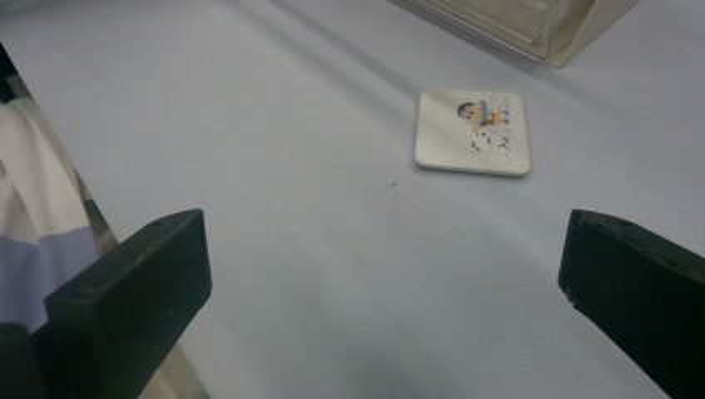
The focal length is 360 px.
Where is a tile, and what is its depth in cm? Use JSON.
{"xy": [473, 130], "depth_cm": 19.6}
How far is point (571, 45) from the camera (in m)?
0.21
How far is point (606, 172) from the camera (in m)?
0.18
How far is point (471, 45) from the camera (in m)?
0.24
